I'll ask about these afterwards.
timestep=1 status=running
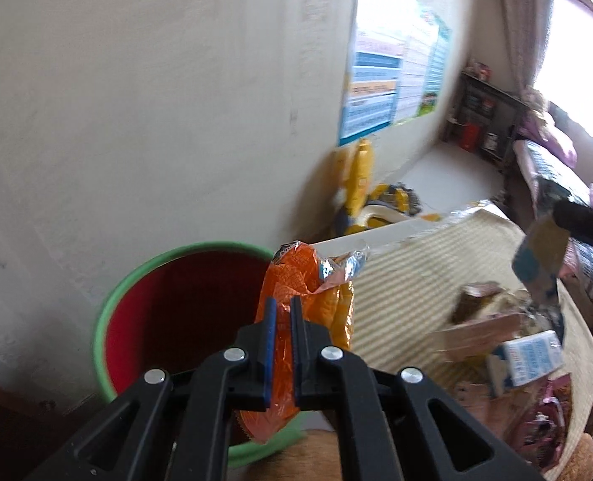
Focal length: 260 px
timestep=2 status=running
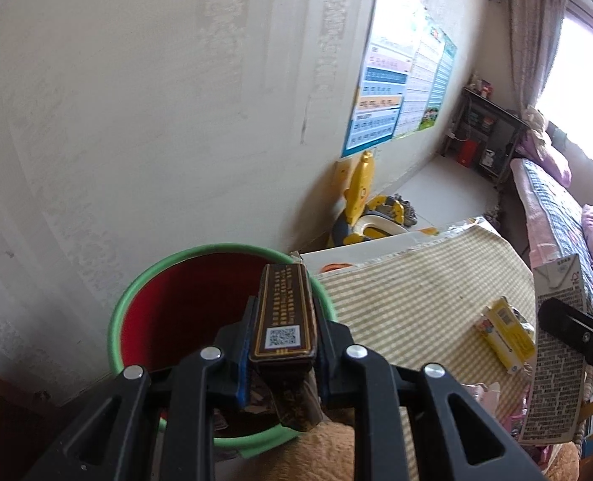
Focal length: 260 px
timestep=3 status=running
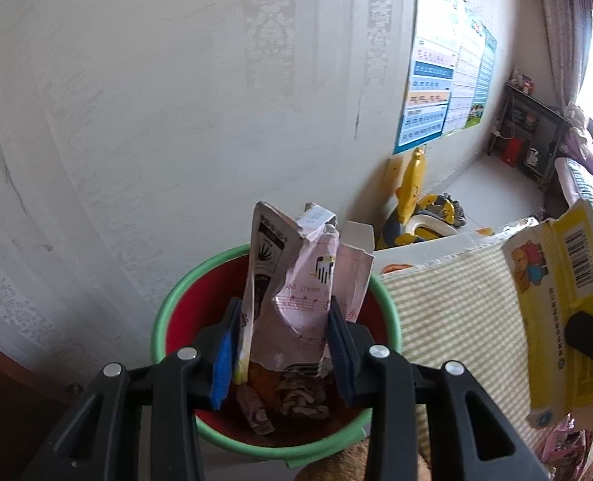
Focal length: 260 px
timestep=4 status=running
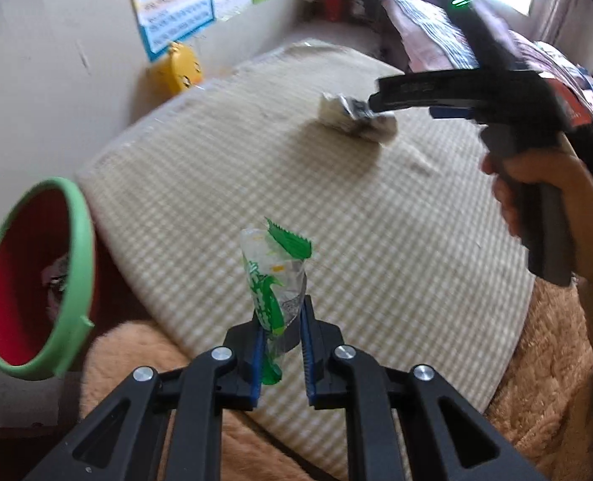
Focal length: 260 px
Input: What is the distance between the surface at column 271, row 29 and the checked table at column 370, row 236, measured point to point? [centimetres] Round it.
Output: Approximately 162 centimetres.
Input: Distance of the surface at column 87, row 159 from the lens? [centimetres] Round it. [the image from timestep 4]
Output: That's 43 centimetres.
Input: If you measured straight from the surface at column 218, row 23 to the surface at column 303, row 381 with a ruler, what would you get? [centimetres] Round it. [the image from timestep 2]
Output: Around 40 centimetres, point to point.
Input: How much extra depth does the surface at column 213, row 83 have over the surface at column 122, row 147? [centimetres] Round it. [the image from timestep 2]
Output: 5 centimetres behind.
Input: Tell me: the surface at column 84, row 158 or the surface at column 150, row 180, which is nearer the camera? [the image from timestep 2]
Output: The surface at column 84, row 158 is closer to the camera.
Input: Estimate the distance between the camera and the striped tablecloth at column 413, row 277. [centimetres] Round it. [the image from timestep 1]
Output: The depth is 32 centimetres.
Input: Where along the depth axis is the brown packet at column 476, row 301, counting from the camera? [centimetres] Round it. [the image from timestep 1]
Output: Close to 24 centimetres.
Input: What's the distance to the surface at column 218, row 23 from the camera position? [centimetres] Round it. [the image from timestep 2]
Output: 25 centimetres or so.
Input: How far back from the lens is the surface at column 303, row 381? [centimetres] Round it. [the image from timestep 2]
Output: The camera is 9 centimetres from the surface at column 303, row 381.
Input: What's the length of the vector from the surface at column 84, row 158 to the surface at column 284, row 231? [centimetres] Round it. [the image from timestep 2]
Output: Estimated: 55 centimetres.
